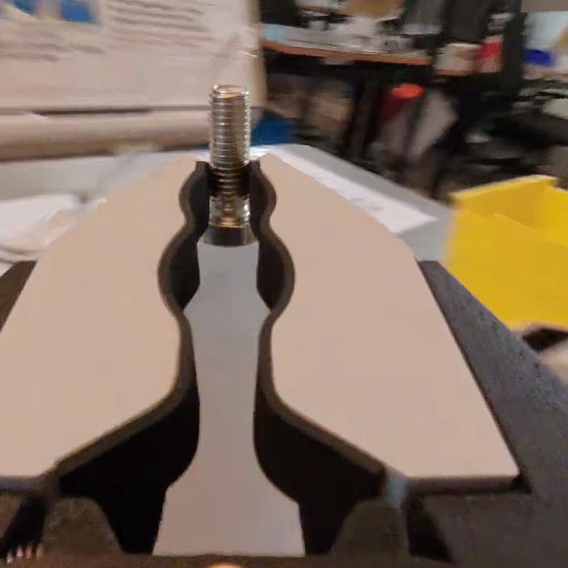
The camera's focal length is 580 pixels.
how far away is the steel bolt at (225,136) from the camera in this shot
approx. 12.9 cm

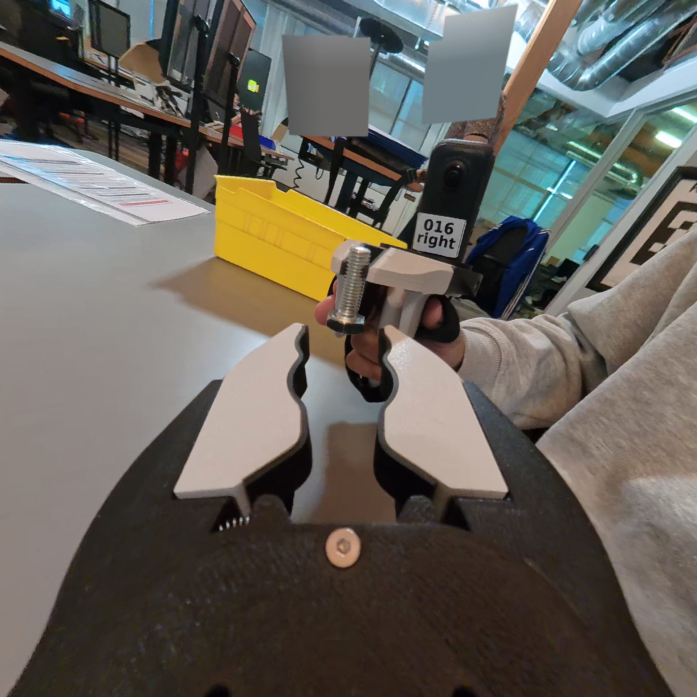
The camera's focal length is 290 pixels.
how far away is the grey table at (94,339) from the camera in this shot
approx. 21.9 cm

